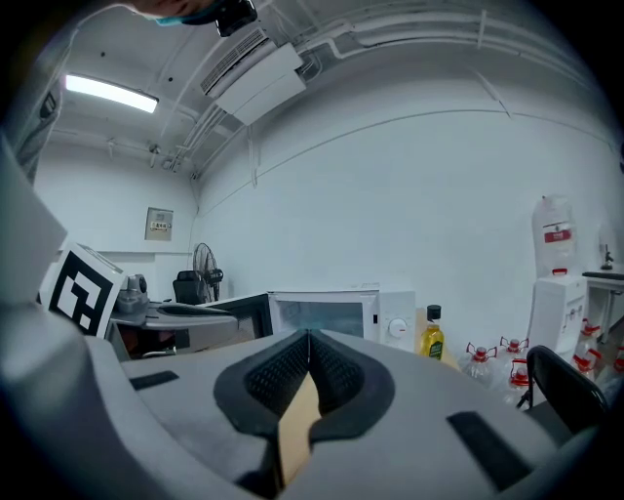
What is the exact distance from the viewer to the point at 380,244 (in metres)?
0.90

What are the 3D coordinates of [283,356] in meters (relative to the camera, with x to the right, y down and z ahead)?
(-0.017, 0.061, 0.076)

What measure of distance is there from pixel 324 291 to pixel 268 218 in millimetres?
1154

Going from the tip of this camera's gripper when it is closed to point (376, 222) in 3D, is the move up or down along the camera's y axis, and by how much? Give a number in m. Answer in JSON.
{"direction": "up", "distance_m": 0.261}

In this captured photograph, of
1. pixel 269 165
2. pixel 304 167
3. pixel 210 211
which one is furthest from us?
pixel 210 211

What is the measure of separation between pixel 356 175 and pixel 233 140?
1.97 metres

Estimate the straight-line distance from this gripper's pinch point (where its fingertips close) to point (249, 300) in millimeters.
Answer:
348

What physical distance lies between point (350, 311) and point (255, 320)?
389mm

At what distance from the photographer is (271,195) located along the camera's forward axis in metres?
1.35

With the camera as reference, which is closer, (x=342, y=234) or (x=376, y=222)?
(x=376, y=222)

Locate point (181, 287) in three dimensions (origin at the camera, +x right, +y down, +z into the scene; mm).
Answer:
(-1925, 499, 1740)

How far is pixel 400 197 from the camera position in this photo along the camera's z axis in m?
0.84

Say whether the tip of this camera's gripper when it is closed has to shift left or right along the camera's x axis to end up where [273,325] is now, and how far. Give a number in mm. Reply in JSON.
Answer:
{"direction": "left", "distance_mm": 120}

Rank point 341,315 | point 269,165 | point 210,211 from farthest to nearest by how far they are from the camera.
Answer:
point 210,211
point 269,165
point 341,315

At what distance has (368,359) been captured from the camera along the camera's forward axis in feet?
0.21

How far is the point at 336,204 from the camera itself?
3.418 ft

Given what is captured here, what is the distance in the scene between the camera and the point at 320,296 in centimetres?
39.2

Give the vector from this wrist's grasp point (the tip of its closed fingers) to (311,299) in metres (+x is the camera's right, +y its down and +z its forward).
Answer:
(0.006, 0.074, 0.296)

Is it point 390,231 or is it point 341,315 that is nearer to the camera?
point 341,315

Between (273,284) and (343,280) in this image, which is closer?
(343,280)

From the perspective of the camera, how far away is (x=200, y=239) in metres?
2.10

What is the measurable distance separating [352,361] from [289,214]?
4.137ft

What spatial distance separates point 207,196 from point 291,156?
1.69 m

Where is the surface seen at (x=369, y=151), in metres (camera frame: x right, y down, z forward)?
(0.426, -0.760, 0.930)

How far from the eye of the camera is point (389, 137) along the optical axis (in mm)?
854

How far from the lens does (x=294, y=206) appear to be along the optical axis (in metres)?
1.21

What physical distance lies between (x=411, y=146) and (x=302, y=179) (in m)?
0.89
